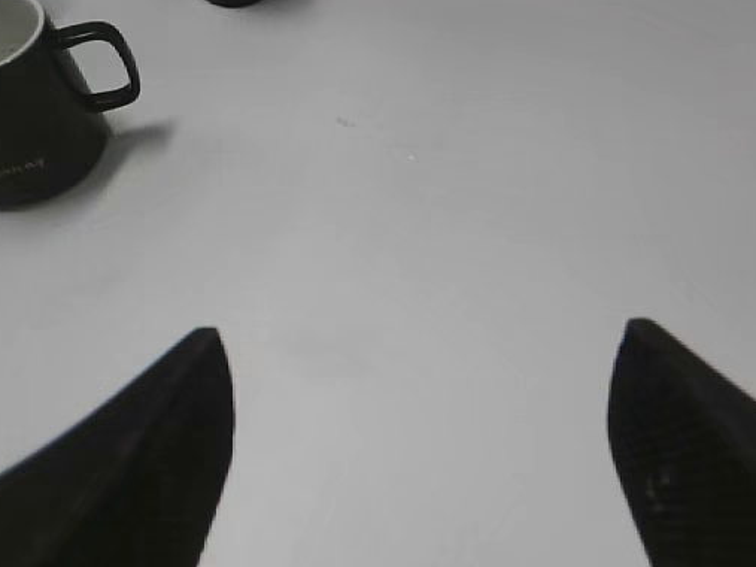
(1) From fingertips to the mug, what's the distance?
(1) 32.7 cm
(2) 61.3 cm
Solution: (1)
